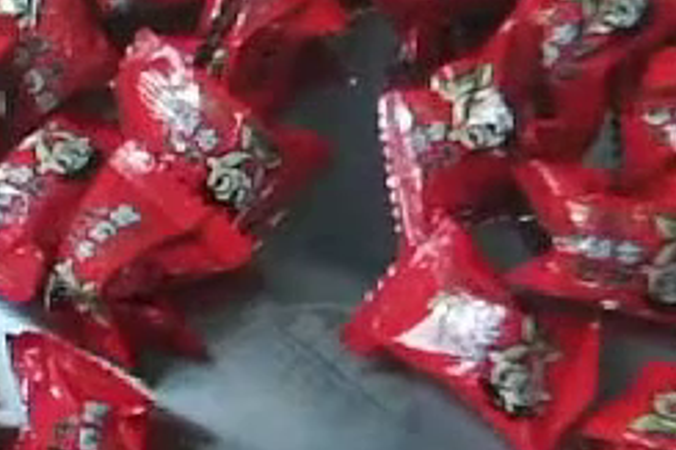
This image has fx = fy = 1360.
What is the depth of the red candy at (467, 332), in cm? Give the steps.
Real size ~ 4.0 cm
Endpoints: (386, 274), (581, 413)
Size in the image = sqrt((581 - 386)**2 + (413 - 274)**2) = 239 px
Distance from the camera = focal length * real size / size in the image = 1360 * 4.0 / 239 = 22.8 cm
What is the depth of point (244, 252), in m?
0.236
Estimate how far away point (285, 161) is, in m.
0.242
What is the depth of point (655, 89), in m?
0.223
